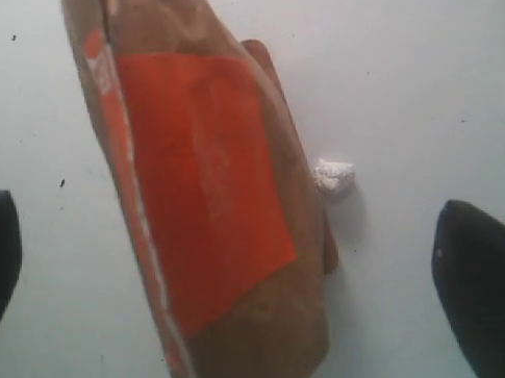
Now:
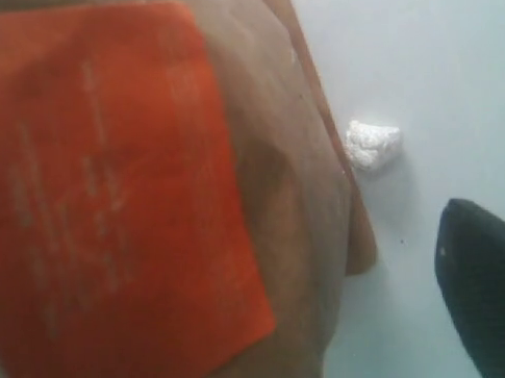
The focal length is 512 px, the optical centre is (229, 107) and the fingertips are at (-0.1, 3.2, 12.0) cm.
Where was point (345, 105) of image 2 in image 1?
[313, 147]
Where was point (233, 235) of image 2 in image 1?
[272, 197]
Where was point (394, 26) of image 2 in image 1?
[346, 93]
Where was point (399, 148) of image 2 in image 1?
[353, 179]
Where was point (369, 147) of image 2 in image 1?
[332, 176]
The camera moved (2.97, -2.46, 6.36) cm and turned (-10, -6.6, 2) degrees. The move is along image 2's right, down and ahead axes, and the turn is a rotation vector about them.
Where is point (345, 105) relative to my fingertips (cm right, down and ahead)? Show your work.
In image 1: (313, 147)
Lens distortion: small
Corrected for the turn = (313, 147) rotated by (10, 6.6, -2) degrees = (375, 53)
Parallax in y = 53 − 105 = -52 px
Pixels from centre = 53 − 107 = -54 px
Depth = (focal length × move down − pixels from centre × move ahead) / parallax = (512 × (-2.46) − (-54) × 6.36) / (-52) = (-1259.52 − (-343.44)) / (-52) = -916.08 / (-52) = 17.6 cm
Right of the camera = (x − centre x) × depth / focal length = (345 − 229) × 17.6 / 512 = 4.0 cm
Down from the camera = (y − centre y) × depth / focal length = (105 − 107) × 17.6 / 512 = -0.1 cm
From the fingertips = (right, down, depth) − fingertips = (4.0, -0.1, 17.6) − (-0.1, 3.2, 12.0) = (4.1, -3.3, 5.6) cm
Is that point where the fingertips would close? no
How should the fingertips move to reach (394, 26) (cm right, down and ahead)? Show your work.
In image 1: (346, 93)
Lens distortion: small
Corrected for the turn = (346, 93) rotated by (10, 6.6, -2) degrees = (411, -5)
Parallax in y = -5 − 26 = -31 px
Pixels from centre = -5 − 107 = -112 px
Depth = (focal length × move down − pixels from centre × move ahead) / parallax = (512 × (-2.46) − (-112) × 6.36) / (-31) = (-1259.52 − (-712.32)) / (-31) = -547.2 / (-31) = 17.7 cm
Right of the camera = (x − centre x) × depth / focal length = (394 − 229) × 17.7 / 512 = 5.7 cm
Down from the camera = (y − centre y) × depth / focal length = (26 − 107) × 17.7 / 512 = -2.8 cm
From the fingertips = (right, down, depth) − fingertips = (5.7, -2.8, 17.7) − (-0.1, 3.2, 12.0) = (5.8, -6.0, 5.7) cm
Is that point where the fingertips would close? no
